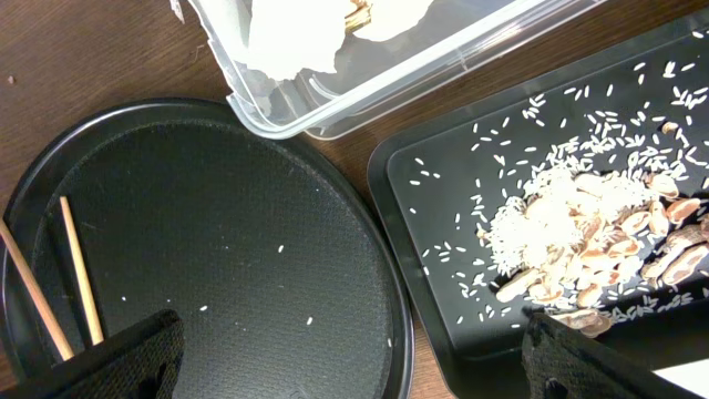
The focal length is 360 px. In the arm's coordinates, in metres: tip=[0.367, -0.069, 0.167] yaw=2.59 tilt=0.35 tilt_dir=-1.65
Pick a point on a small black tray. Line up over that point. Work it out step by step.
Small black tray: at (660, 338)
Spot straight below the gripper: (390, 221)
Gap right in the picture: about 0.178 m
Gap up in the picture: about -0.069 m
Picture right, in the arm's axes = (cos(yaw), sin(yaw)) = (cos(2.59), sin(2.59)) = (-0.852, 0.524)
Picture up, in the arm's axes = (-sin(yaw), cos(yaw)) = (-0.524, -0.852)
Move = gap right * picture right + gap up * picture up = 0.178 * (-0.852, 0.524) + (-0.069) * (-0.524, -0.852) = (-0.115, 0.152) m
New position = tip + move = (0.367, -0.069) + (-0.115, 0.152) = (0.252, 0.083) m
Distance to move = sqrt((-0.115)^2 + 0.152^2) = 0.191 m
Lined up to begin with (within 0.02 m)? 0.191 >= 0.02, so no
